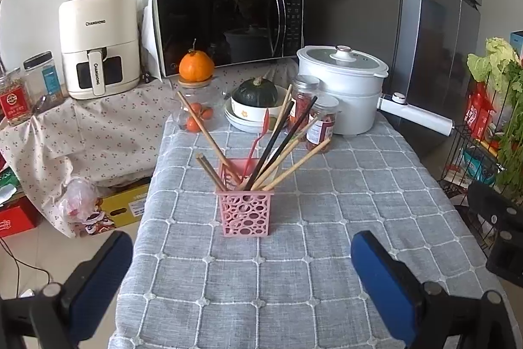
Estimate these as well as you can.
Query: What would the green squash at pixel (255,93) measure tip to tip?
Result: 104mm
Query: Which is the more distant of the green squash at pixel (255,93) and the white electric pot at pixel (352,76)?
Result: the green squash
